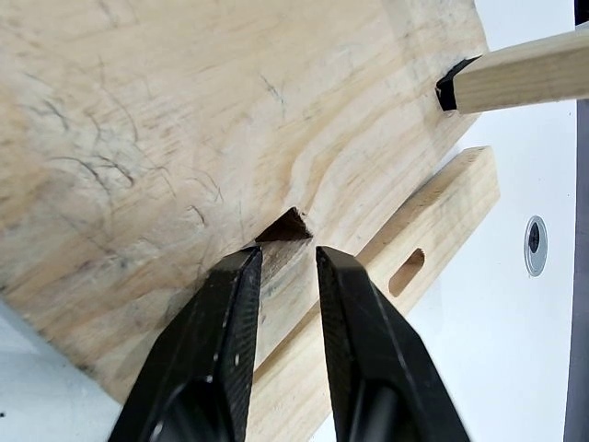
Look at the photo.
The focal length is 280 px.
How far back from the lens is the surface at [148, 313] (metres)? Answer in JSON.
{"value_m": 0.081}
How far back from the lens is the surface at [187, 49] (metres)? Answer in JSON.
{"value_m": 0.081}
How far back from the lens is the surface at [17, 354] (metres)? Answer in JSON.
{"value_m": 0.072}
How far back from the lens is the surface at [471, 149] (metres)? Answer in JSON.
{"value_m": 0.171}
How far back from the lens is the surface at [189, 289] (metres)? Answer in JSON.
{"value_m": 0.087}
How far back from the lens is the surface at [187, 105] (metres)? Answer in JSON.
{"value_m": 0.082}
